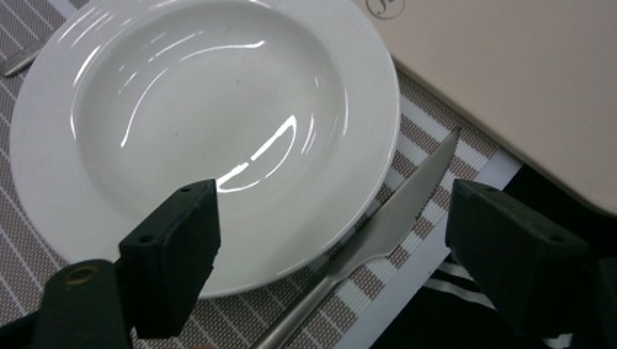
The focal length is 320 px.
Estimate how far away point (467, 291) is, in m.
0.175
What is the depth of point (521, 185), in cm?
19.3
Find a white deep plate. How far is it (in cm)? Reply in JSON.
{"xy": [204, 109], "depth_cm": 20.4}
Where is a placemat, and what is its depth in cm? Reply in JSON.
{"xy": [428, 146], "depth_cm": 20.1}
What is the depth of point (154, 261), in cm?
6.6
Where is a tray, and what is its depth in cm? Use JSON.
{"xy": [511, 87], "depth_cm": 21.4}
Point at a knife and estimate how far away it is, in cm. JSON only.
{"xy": [393, 218], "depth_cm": 18.4}
